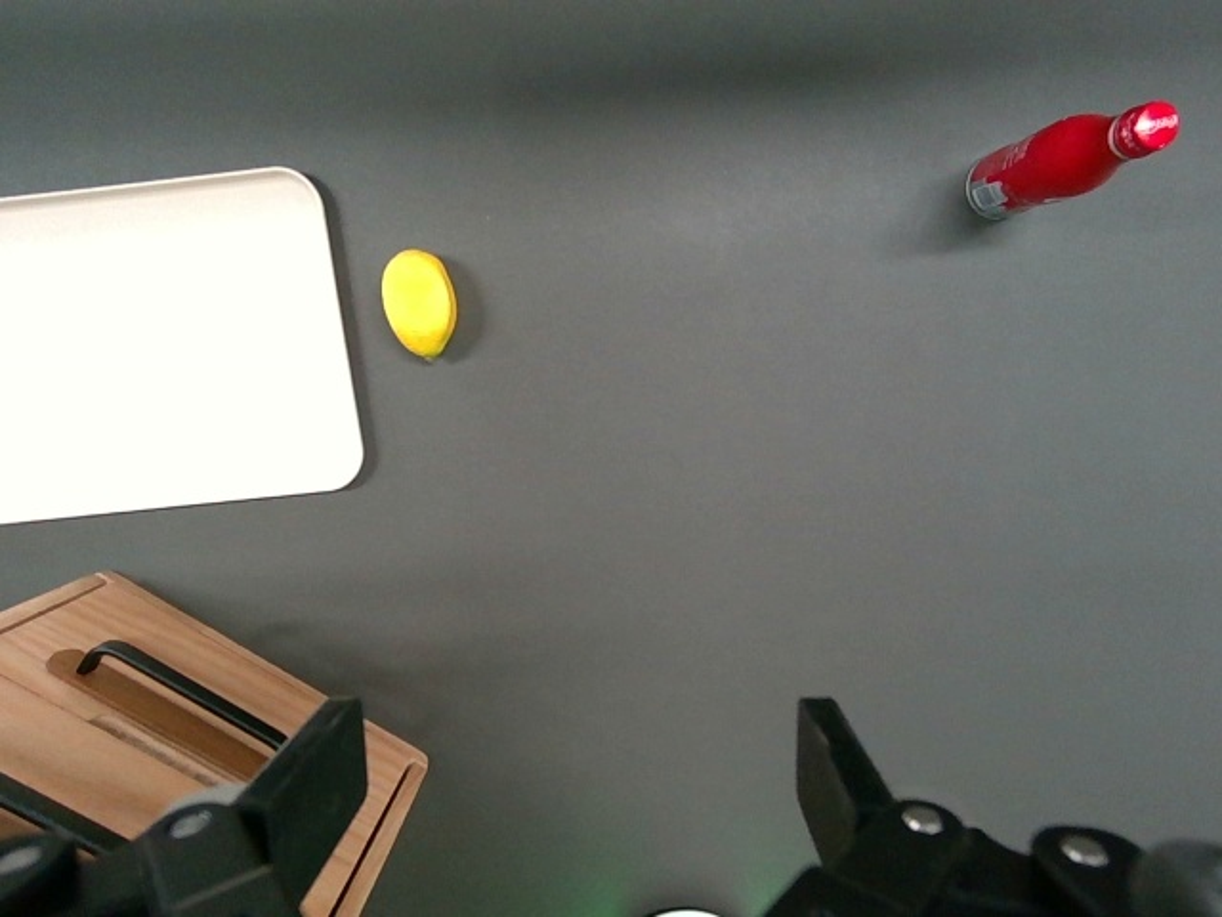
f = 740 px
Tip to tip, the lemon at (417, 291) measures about 80 millimeters.
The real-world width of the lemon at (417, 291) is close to 54 millimeters.
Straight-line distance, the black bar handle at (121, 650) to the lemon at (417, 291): 358 millimeters.
